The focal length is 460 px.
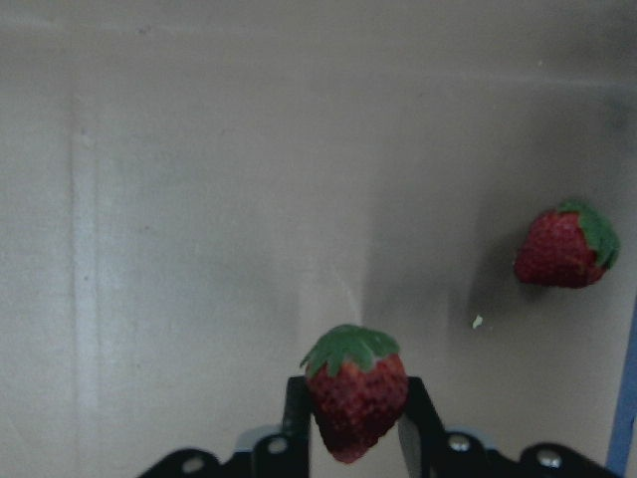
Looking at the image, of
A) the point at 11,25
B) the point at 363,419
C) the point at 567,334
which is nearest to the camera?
the point at 363,419

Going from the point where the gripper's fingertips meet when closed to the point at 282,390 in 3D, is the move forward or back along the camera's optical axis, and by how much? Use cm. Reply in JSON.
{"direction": "forward", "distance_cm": 4.7}

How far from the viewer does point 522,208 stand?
7.67 inches

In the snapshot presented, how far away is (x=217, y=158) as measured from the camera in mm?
190

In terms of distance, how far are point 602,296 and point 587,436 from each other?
67 millimetres

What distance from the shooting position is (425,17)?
182 mm

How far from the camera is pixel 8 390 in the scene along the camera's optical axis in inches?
8.06

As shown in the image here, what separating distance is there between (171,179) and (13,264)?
3.05 inches

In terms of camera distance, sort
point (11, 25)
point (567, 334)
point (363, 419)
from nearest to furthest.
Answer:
1. point (363, 419)
2. point (11, 25)
3. point (567, 334)

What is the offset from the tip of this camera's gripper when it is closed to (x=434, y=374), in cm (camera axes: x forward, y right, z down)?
(4.6, 3.9, 0.3)

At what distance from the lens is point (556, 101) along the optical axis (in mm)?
188

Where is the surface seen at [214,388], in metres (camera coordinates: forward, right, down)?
(0.206, -0.047, 0.067)

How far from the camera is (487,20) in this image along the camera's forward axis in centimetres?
18.3

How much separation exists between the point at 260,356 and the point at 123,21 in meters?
0.148

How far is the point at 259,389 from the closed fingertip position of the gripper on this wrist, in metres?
0.061

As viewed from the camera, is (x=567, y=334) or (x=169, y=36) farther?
(x=567, y=334)

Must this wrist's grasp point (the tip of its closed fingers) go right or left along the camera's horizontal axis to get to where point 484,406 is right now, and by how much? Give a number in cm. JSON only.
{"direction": "right", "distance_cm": 6.2}

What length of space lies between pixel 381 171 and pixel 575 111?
8.3 centimetres

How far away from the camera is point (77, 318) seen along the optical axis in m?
0.200

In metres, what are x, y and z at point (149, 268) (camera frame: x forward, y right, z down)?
(0.197, -0.073, 0.012)

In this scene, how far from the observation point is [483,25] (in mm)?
183

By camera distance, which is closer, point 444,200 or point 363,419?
point 363,419

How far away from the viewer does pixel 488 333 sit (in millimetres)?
203

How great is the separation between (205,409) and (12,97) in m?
0.154

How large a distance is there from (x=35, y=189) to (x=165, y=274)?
0.063m

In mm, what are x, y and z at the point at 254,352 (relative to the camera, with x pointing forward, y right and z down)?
(204, -29, 50)

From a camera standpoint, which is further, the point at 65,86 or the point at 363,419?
the point at 65,86
